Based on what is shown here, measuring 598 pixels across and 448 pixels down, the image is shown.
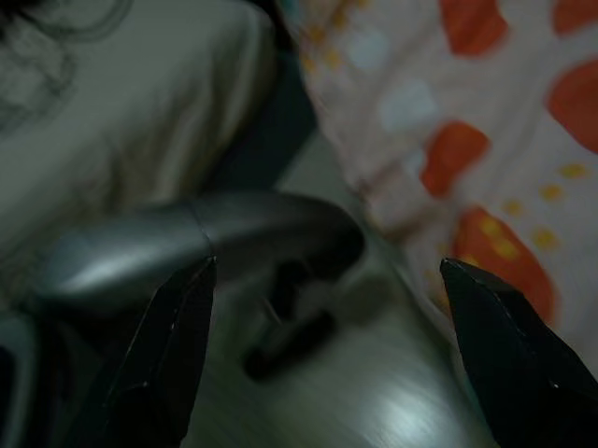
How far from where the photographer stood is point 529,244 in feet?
0.534

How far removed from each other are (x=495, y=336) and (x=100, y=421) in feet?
0.262

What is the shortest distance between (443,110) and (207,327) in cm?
18.8

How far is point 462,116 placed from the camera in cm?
21.3

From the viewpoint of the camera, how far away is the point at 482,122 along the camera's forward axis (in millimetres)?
202

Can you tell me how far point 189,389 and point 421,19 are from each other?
258 millimetres

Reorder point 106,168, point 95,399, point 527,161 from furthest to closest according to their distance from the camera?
point 106,168, point 527,161, point 95,399

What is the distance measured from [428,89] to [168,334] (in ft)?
0.719

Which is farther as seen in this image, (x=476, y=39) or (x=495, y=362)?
(x=476, y=39)

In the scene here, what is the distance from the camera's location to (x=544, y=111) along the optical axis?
0.182 m

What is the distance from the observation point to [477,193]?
7.43 inches

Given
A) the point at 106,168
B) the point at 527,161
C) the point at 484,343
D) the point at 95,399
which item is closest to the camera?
the point at 95,399

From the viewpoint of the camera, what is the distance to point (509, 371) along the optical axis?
7.9 cm

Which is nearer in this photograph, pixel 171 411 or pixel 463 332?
pixel 171 411

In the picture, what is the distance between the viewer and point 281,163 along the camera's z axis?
0.774m

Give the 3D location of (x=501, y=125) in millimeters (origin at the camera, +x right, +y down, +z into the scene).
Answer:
(104, -48, 194)

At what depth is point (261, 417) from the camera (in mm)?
755

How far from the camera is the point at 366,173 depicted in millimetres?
264

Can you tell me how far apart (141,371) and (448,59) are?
0.783 ft

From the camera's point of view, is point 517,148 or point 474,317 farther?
point 517,148

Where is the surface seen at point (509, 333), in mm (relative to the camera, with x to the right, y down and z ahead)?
(44, 24, 79)

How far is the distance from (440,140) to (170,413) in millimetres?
199

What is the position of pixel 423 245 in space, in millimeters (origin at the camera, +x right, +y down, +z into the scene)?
(76, 16, 232)
